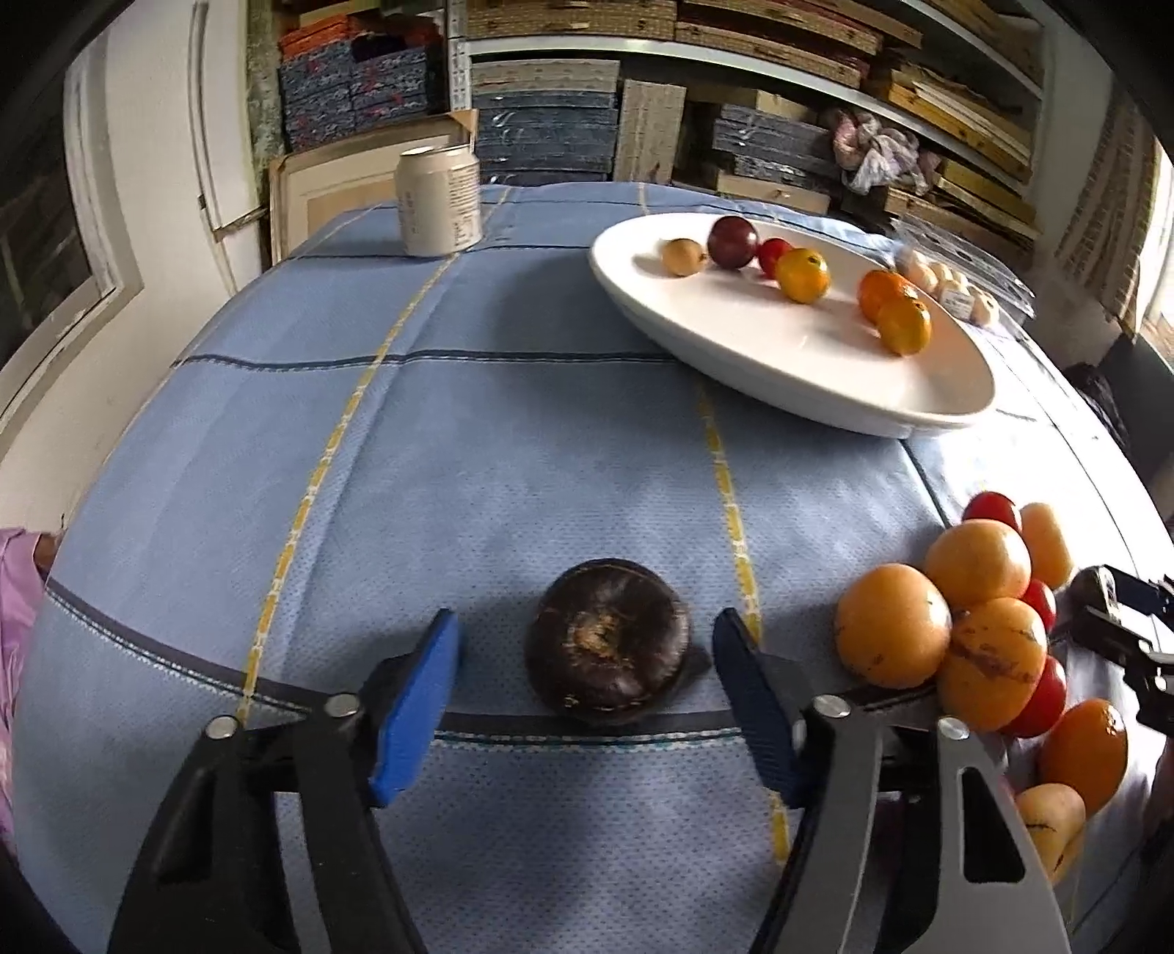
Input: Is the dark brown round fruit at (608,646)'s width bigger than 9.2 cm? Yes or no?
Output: No
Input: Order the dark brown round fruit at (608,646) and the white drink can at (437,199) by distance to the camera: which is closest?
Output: The dark brown round fruit
